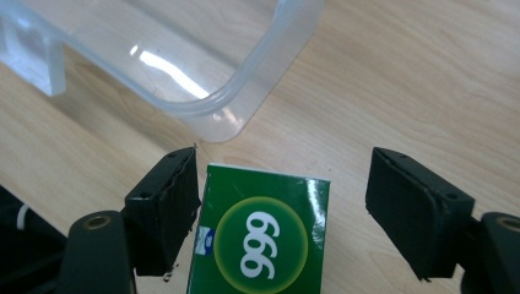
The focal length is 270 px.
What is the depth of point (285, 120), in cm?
24.7
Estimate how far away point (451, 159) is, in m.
0.235
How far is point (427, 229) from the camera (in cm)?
6.9
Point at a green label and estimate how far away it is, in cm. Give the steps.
Location: (260, 229)
Endpoints: (215, 244), (307, 244)
Span in pixels = 307 - 215 = 92 px
Real span ≈ 5.2 cm
Distance from the camera = focal length · real span / span in pixels = 270 · 5.2 / 92 = 15.3 cm
